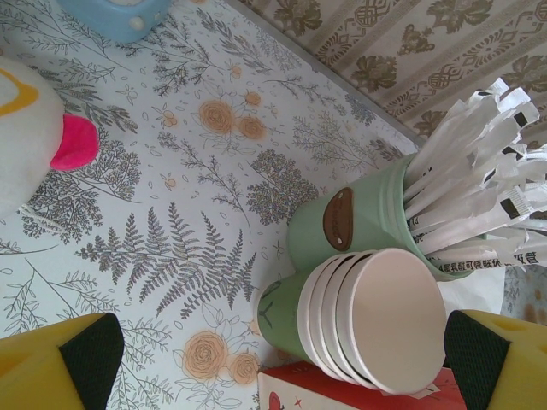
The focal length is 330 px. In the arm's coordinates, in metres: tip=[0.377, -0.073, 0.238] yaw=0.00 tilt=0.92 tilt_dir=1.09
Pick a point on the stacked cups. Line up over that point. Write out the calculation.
Stacked cups: pixel (376, 316)
Spot straight below the gripper: (143, 323)
Offset right in the picture ≈ 0.131 m
Offset up in the picture ≈ 0.003 m
Picture right, in the arm's axes = (cos(yaw), sin(yaw)) = (cos(0.00), sin(0.00)) = (1.000, 0.000)
Picture up, in the arm's axes = (-sin(yaw), cos(yaw)) = (0.000, 1.000)
Move = offset right × picture right + offset up × picture up = 0.131 × (1.000, 0.000) + 0.003 × (0.000, 1.000) = (0.131, 0.003) m
Goal = tip + move = (0.377, -0.073) + (0.131, 0.003) = (0.508, -0.070) m
Distance to move = √(0.131² + 0.003²) = 0.131 m
Already lined up (within 0.02 m)? 0.131 ≥ 0.02, so no
